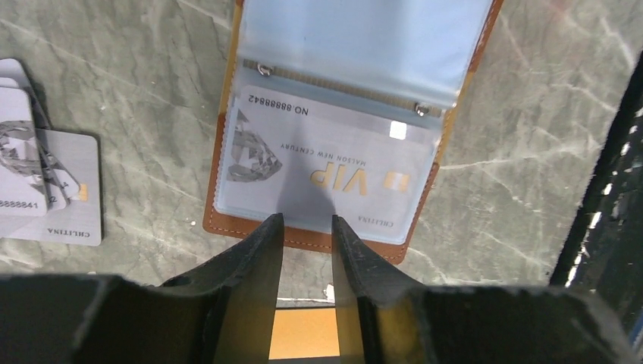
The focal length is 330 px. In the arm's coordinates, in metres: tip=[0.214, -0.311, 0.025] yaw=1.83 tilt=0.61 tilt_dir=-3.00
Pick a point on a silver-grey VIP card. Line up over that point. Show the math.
Silver-grey VIP card: at (326, 163)
Spot straight below the gripper: (306, 217)
Offset right in the picture ≈ 0.009 m
Offset up in the picture ≈ 0.027 m
Picture right, in the arm's axes = (cos(yaw), sin(yaw)) = (cos(1.83), sin(1.83)) = (-0.256, 0.967)
Picture up, in the arm's axes = (-sin(yaw), cos(yaw)) = (-0.967, -0.256)
Move = offset right * picture right + offset up * picture up = 0.009 * (-0.256, 0.967) + 0.027 * (-0.967, -0.256) = (-0.028, 0.002) m
Goal = tip + move = (0.214, -0.311) + (-0.028, 0.002) = (0.186, -0.309) m
Length of the move = sqrt((-0.028)^2 + 0.002^2) = 0.028 m
Lined up before the move (within 0.02 m)? 0.028 >= 0.02, so no
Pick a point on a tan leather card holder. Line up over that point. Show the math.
Tan leather card holder: at (303, 241)
Spot straight below the gripper: (306, 217)
Offset right in the picture ≈ -0.002 m
Offset up in the picture ≈ -0.014 m
Picture right, in the arm's axes = (cos(yaw), sin(yaw)) = (cos(1.83), sin(1.83)) = (-0.256, 0.967)
Picture up, in the arm's axes = (-sin(yaw), cos(yaw)) = (-0.967, -0.256)
Move = offset right * picture right + offset up * picture up = -0.002 * (-0.256, 0.967) + (-0.014) * (-0.967, -0.256) = (0.014, 0.002) m
Goal = tip + move = (0.214, -0.311) + (0.014, 0.002) = (0.228, -0.309) m
Length of the move = sqrt(0.014^2 + 0.002^2) = 0.014 m
Lined up before the move (within 0.02 m)? 0.014 < 0.02, so yes
